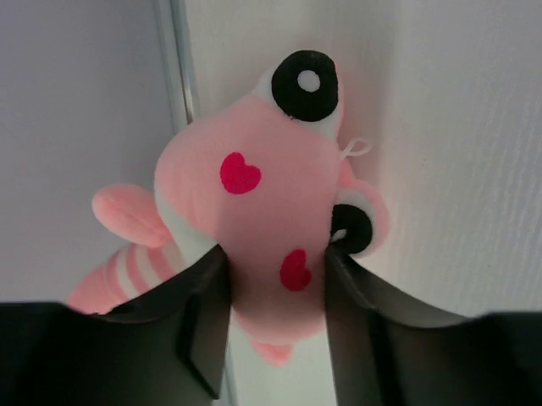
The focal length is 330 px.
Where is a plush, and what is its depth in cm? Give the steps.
Location: (257, 181)
Opposite edges: (171, 140), (313, 334)
Size in the image = sqrt((313 - 171)**2 + (334 - 140)**2) = 240 px
Physical size ~ 10.0 cm
Depth = focal length * physical size / size in the image = 330 * 10.0 / 240 = 13.8 cm
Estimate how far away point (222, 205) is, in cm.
12.8
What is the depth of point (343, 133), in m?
0.16
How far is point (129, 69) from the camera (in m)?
0.23
